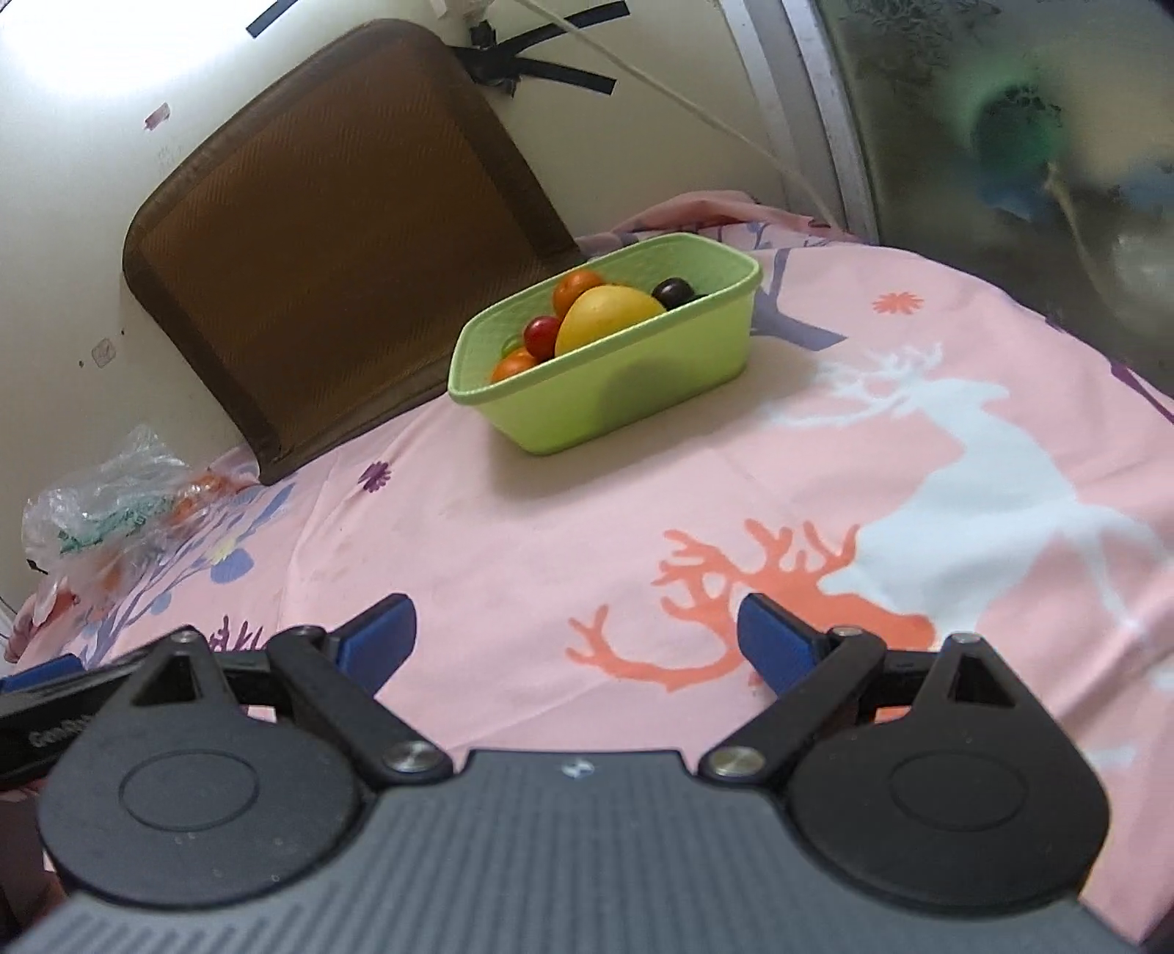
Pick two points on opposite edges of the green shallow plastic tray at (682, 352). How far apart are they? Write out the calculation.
Physical size ≈ 15.4 cm
Edges: (462, 404), (760, 280)
Apparent size = √((760 − 462)² + (404 − 280)²) = 323 px
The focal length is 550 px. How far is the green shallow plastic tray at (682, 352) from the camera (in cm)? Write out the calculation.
Depth = focal length × physical size ÷ apparent size = 550 × 15.4 ÷ 323 = 26.2 cm
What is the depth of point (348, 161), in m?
0.403
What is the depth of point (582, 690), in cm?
17.3
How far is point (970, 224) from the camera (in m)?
0.354
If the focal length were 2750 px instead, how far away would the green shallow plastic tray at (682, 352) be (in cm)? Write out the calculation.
Depth = focal length × physical size ÷ apparent size = 2750 × 15.4 ÷ 323 = 131.1 cm
